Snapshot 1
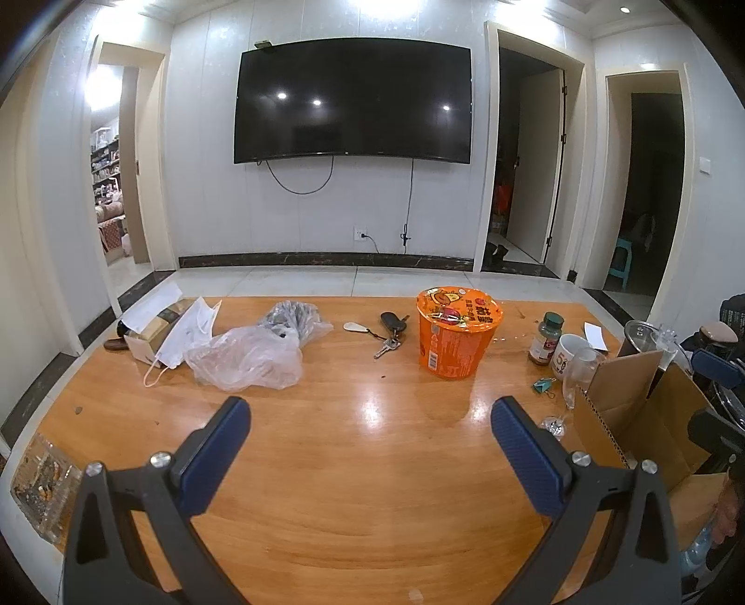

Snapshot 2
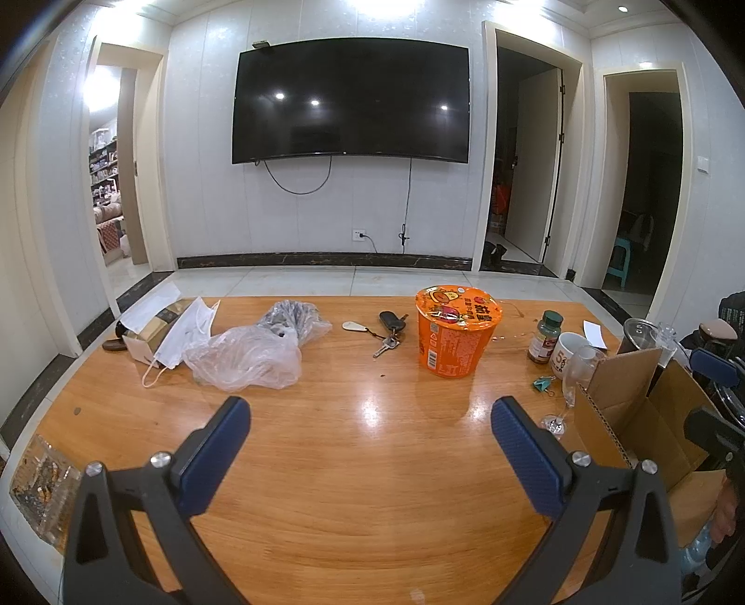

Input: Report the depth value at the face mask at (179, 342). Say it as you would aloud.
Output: Forty-five centimetres
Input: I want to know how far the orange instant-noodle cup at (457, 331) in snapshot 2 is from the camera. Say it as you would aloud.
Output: Thirty-eight centimetres
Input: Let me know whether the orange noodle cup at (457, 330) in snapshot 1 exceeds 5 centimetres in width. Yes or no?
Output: Yes
